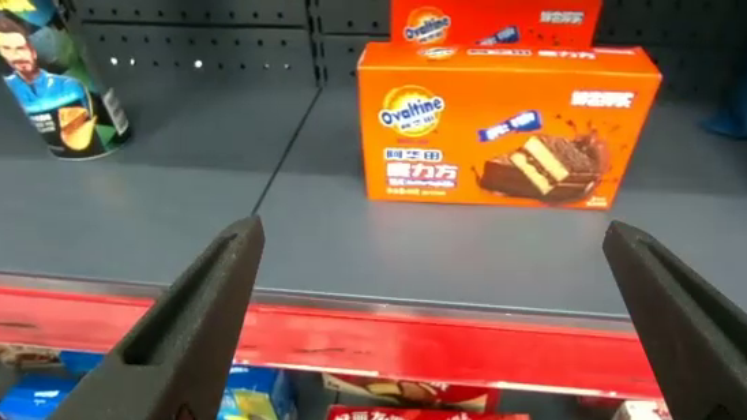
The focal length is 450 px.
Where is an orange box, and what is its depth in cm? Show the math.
Pixel: (503, 127)
Edge pixels: (362, 124), (640, 129)
Size in pixels = √((640 − 362)² + (129 − 124)²) = 278 px
True size ≈ 16.6 cm
Depth = focal length × true size ÷ size in pixels = 450 × 16.6 ÷ 278 = 26.9 cm
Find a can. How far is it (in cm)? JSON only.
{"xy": [72, 109], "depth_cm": 32.1}
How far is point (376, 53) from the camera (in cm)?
26.1
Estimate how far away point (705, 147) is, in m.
0.37
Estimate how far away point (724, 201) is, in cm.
32.0
